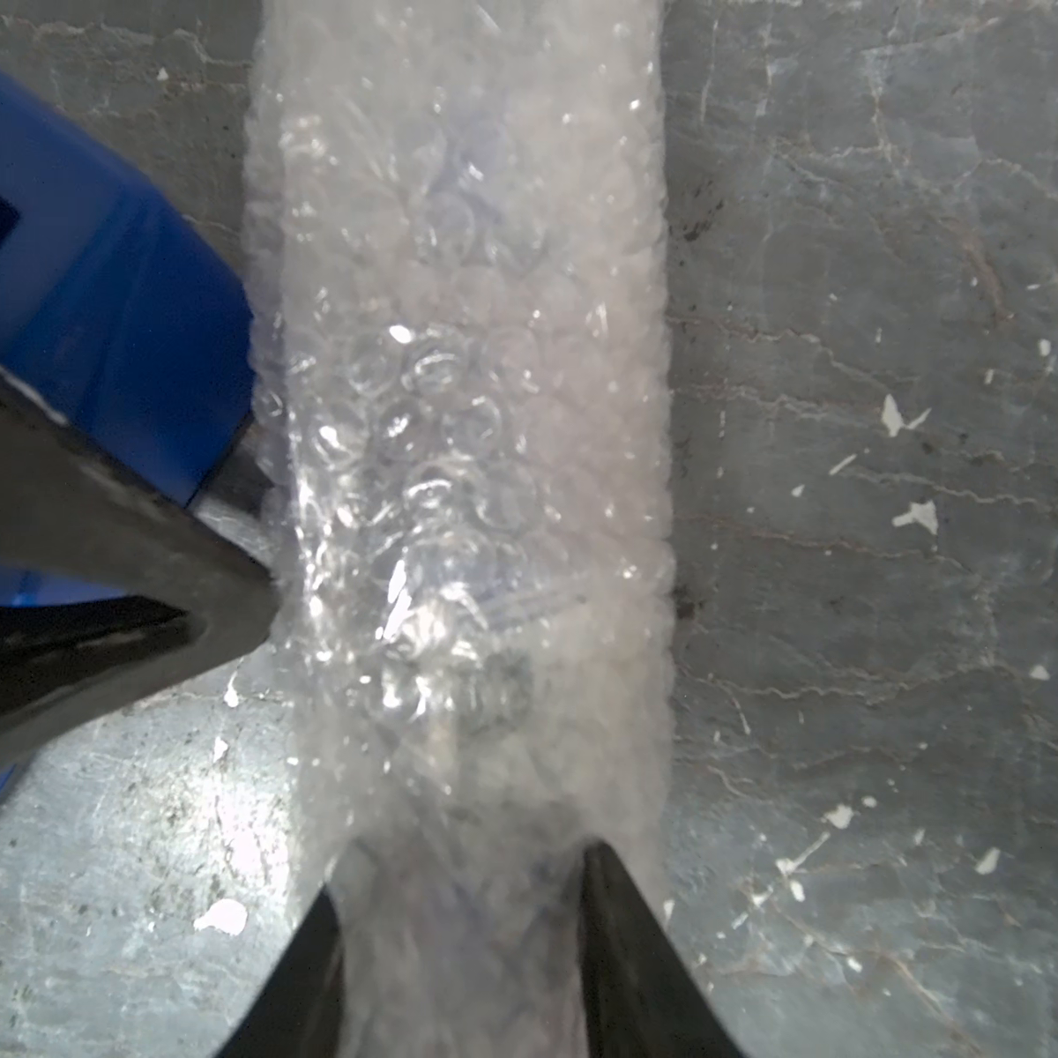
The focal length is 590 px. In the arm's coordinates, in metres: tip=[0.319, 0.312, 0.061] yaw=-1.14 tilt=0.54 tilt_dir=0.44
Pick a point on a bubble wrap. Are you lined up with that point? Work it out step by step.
Bubble wrap: at (458, 233)
Where the gripper would land: (494, 765)
Gap right in the picture ≈ -0.006 m
Gap up in the picture ≈ 0.089 m
Picture right, in the arm's axes = (cos(yaw), sin(yaw)) = (cos(-1.14), sin(-1.14)) = (0.418, -0.909)
Picture up, in the arm's axes = (-sin(yaw), cos(yaw)) = (0.909, 0.418)
Move = gap right × picture right + gap up × picture up = -0.006 × (0.418, -0.909) + 0.089 × (0.909, 0.418) = (0.078, 0.043) m
Goal = tip + move = (0.319, 0.312) + (0.078, 0.043) = (0.397, 0.355) m
Length of the move = √(0.078² + 0.043²) = 0.089 m
Lined up (within 0.02 m)? 0.089 ≥ 0.02, so no
